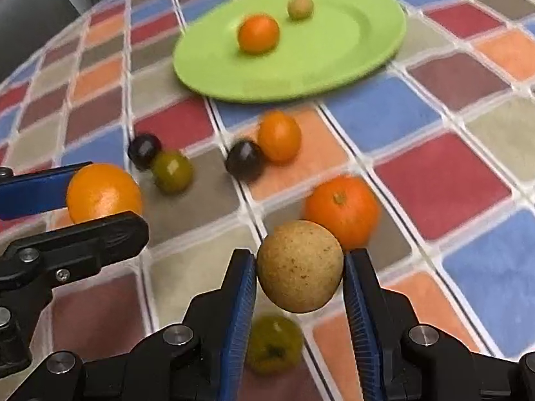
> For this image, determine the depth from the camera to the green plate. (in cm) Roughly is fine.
Depth: 36 cm.
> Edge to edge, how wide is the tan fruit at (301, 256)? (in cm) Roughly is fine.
Roughly 3 cm.
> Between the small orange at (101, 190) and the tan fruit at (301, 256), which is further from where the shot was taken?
The small orange is more distant.
